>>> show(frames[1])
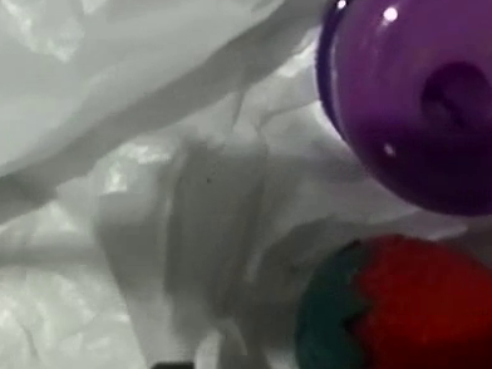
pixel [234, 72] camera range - 19 cm
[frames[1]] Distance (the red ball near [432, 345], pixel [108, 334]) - 8 cm
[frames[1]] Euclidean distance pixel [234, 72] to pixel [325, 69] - 2 cm
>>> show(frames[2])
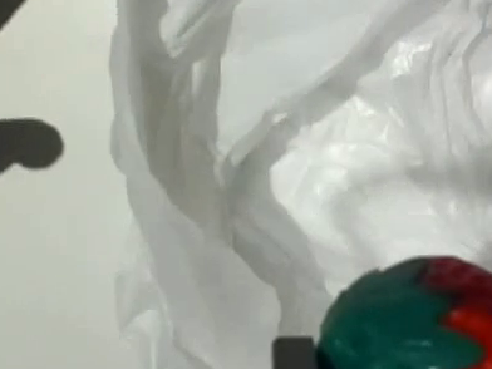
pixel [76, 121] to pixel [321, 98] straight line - 9 cm
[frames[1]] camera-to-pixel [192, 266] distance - 20 cm
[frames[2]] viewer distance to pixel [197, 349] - 28 cm
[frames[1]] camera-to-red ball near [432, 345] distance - 17 cm
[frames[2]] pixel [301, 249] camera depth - 33 cm
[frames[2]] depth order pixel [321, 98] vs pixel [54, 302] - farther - pixel [54, 302]
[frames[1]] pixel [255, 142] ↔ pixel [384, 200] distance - 3 cm
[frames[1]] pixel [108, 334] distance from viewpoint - 21 cm
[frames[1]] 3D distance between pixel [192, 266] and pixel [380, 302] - 5 cm
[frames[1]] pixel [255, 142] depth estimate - 20 cm
